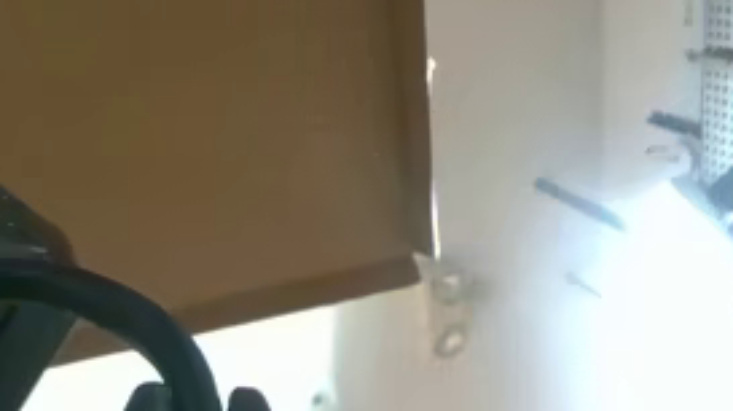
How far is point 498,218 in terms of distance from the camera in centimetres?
301.1

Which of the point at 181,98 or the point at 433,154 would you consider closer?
the point at 181,98

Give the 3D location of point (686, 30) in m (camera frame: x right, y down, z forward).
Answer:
(0.804, -0.454, 2.367)

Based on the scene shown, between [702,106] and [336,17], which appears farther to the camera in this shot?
[702,106]

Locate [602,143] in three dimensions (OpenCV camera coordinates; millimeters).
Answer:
(756, -211, 3025)

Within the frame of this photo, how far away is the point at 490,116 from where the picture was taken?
2.858m

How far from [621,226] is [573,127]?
1.136 feet

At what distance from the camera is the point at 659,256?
9.021ft

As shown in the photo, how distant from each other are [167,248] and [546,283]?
2463 mm

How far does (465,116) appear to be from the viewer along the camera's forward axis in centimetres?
282.9

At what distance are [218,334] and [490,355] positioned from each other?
238.2cm

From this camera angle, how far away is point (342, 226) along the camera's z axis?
90.1 cm

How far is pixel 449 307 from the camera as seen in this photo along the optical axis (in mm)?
3055

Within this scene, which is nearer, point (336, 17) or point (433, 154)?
point (336, 17)

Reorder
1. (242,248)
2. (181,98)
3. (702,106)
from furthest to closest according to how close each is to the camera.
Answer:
(702,106)
(242,248)
(181,98)

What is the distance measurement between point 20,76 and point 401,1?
368 millimetres

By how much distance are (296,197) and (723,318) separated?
195.6 cm

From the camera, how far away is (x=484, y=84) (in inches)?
110.56

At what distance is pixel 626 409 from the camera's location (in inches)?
123.86

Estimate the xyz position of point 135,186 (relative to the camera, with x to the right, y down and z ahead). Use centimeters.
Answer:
(-21.9, -1.7, 80.4)

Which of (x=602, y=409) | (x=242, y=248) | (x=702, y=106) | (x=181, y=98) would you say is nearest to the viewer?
(x=181, y=98)

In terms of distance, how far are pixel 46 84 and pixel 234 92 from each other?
17.6 centimetres

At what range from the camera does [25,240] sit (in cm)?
22.6
